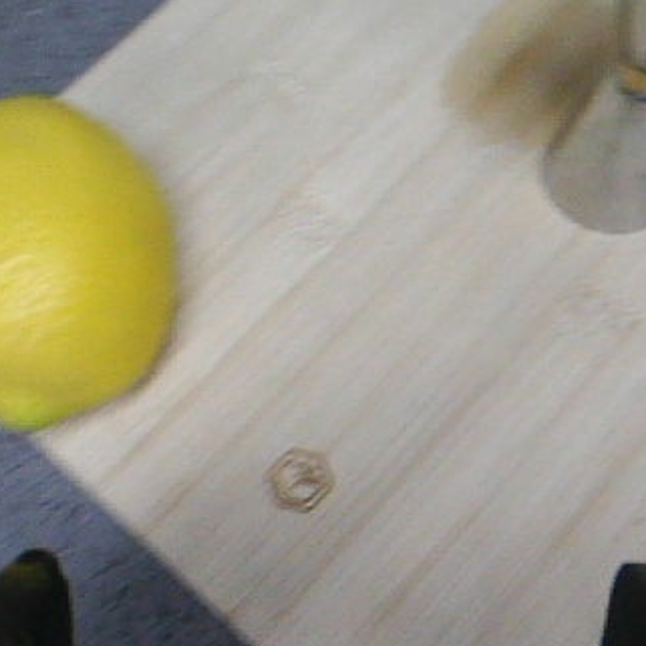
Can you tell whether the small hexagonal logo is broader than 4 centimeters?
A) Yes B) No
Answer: B
